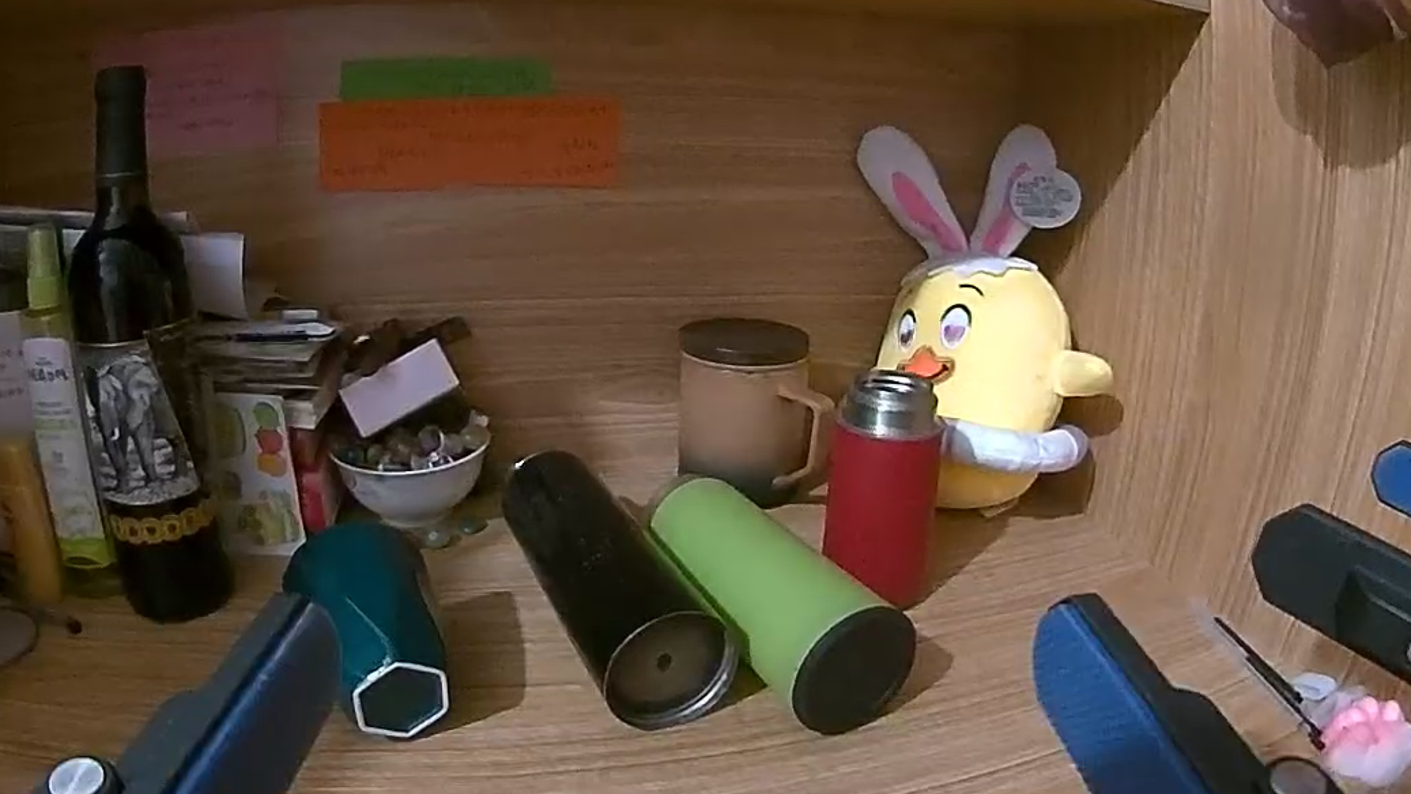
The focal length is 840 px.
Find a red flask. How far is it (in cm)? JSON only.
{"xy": [889, 433], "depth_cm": 41.4}
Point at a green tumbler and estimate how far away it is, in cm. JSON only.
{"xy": [827, 648], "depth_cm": 32.1}
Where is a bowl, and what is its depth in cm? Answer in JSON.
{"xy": [397, 495], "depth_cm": 49.7}
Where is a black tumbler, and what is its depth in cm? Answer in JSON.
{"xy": [646, 636], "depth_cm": 33.6}
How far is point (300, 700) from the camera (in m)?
0.09
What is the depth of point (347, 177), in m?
0.54
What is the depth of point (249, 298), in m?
0.48
